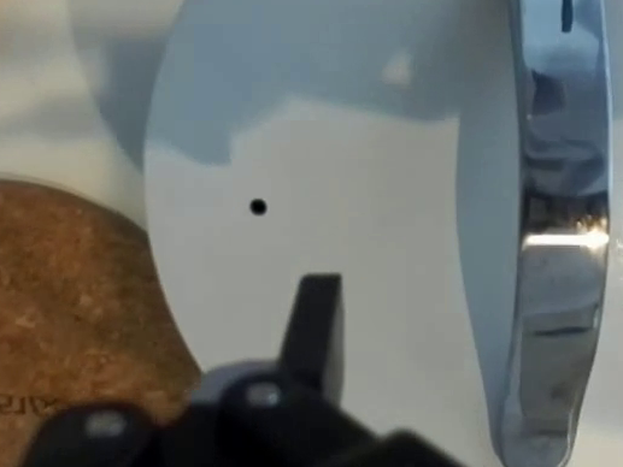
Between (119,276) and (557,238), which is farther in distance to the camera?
(119,276)

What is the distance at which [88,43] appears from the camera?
0.346 meters

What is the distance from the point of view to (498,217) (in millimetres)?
217

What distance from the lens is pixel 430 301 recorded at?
226 mm

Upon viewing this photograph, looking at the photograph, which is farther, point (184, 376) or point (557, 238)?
point (184, 376)

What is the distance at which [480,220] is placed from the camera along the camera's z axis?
218 mm

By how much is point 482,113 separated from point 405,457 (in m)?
0.132

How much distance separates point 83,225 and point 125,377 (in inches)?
2.55

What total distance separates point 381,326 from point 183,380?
0.162 m

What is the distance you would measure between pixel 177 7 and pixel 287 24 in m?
0.141

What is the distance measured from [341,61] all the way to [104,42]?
16.1 cm

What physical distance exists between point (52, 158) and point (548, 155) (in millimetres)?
235

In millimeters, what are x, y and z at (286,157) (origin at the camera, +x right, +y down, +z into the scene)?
(-6, -19, 220)

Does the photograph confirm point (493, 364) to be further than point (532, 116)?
Yes

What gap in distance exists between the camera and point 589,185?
6.98 inches

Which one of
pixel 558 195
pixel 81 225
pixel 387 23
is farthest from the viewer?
pixel 81 225

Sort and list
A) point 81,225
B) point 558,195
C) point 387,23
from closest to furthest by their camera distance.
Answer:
point 558,195 → point 387,23 → point 81,225

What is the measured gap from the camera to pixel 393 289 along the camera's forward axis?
22.6cm

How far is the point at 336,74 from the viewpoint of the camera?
0.213 metres

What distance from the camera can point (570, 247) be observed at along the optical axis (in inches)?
7.10

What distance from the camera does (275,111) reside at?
0.712ft

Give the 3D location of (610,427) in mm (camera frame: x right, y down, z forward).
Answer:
(81, 53, 233)

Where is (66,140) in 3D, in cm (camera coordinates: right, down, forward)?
(-9.4, -3.7, 35.7)
